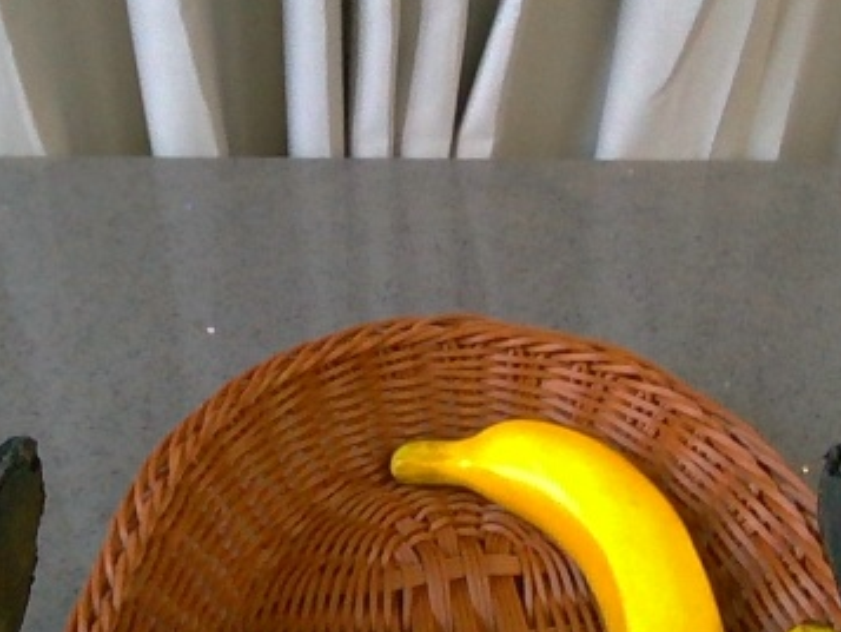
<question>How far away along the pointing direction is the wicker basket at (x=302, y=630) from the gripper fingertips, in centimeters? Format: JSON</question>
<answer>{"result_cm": 15.1}</answer>
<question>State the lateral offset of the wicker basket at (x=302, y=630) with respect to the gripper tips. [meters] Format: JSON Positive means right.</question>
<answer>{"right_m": -0.027}</answer>
